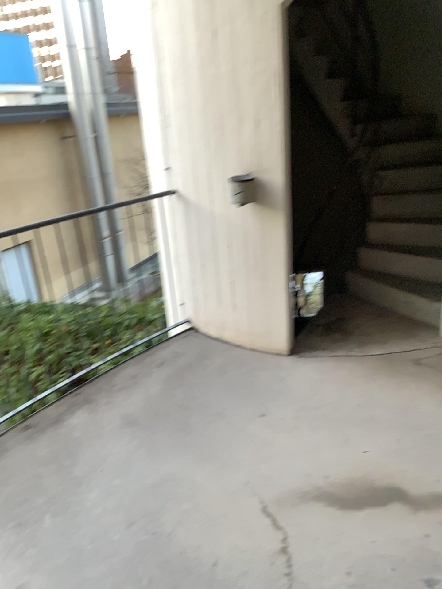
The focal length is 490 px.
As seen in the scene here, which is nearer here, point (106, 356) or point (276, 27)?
point (276, 27)

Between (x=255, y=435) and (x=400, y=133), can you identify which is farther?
(x=400, y=133)

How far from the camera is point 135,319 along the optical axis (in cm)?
334

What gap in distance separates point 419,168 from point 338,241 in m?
0.93

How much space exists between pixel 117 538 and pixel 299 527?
70 cm

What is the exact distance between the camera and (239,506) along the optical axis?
201 cm

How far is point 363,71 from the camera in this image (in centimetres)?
436

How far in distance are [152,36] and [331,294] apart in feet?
7.83

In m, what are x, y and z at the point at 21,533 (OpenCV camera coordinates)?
(-0.79, 0.97, 1.94)

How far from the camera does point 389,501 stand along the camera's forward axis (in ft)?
6.47

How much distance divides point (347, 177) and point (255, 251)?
1.32m

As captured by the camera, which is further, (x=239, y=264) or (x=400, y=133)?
(x=400, y=133)

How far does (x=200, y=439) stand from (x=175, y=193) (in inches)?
68.6

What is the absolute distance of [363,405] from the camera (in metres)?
2.60

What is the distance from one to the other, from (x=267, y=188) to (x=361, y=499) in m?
1.69

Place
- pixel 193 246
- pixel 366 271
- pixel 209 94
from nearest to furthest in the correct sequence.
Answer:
1. pixel 209 94
2. pixel 193 246
3. pixel 366 271

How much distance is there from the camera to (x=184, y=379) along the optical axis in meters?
2.96

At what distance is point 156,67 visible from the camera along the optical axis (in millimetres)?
3193

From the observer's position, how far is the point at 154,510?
2.01 meters

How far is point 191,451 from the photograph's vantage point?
234 cm

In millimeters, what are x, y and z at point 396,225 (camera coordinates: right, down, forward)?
(1433, -510, 4004)

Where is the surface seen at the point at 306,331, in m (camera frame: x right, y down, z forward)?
(0.61, 0.31, 3.49)

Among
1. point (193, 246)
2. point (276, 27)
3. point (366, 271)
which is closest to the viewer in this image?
point (276, 27)
